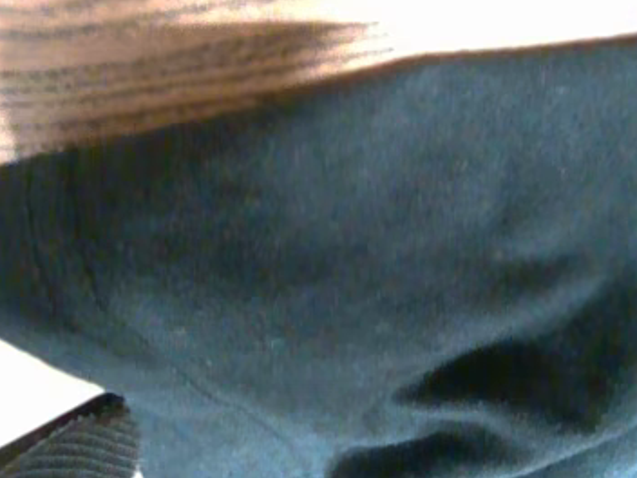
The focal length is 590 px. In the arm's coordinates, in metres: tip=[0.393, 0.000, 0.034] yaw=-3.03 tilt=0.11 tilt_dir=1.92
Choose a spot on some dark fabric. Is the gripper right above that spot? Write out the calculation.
Dark fabric: pixel (402, 281)
Where the gripper would land: (390, 291)
Error right in the picture ≈ 0.002 m
Error up in the picture ≈ 0.002 m
Picture right, in the arm's axes = (cos(yaw), sin(yaw)) = (cos(-3.03), sin(-3.03)) = (-0.994, -0.111)
Picture up, in the arm's axes = (-sin(yaw), cos(yaw)) = (0.111, -0.994)
Move = error right × picture right + error up × picture up = 0.002 × (-0.994, -0.111) + 0.002 × (0.111, -0.994) = (-0.002, -0.002) m
Target = tip + move = (0.393, 0.000) + (-0.002, -0.002) = (0.391, -0.002) m
Distance to move = √((-0.002)² + (-0.002)²) = 0.003 m
Lined up (within 0.02 m)? 0.003 < 0.02, so yes
